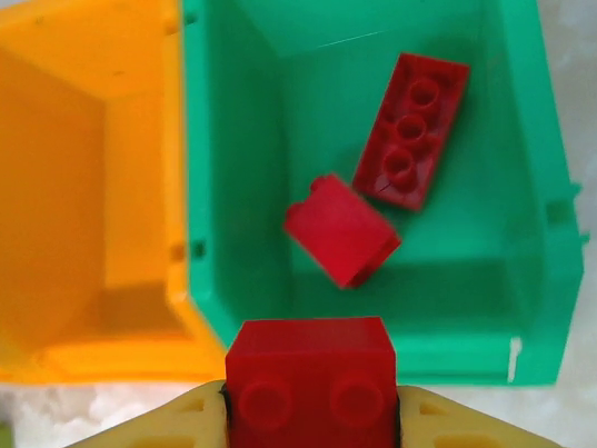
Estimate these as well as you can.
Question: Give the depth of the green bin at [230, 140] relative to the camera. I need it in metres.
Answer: 0.175 m

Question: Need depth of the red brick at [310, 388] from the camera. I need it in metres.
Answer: 0.078 m

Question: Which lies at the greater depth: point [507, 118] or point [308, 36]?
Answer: Point [308, 36]

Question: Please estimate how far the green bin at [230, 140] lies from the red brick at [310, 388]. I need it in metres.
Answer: 0.119 m

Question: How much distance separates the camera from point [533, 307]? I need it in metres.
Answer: 0.133 m

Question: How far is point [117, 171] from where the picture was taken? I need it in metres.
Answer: 0.270 m

